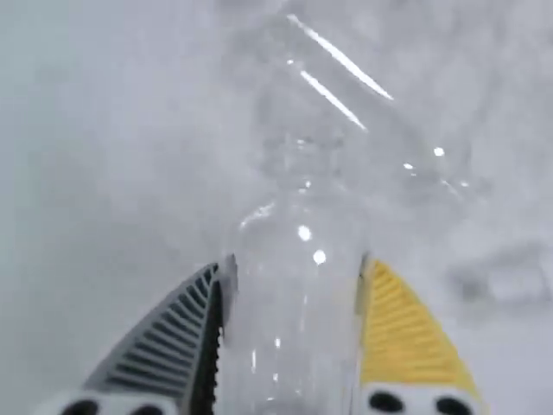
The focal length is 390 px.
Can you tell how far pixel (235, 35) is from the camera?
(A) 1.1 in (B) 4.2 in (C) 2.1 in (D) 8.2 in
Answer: D
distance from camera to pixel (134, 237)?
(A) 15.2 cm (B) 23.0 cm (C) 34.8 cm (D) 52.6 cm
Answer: B
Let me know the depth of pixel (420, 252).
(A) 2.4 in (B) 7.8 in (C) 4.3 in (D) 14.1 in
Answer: B
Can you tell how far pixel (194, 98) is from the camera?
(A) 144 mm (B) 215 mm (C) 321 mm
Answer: B
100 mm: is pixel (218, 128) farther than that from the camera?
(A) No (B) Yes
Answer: B
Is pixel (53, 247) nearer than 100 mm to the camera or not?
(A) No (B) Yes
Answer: A
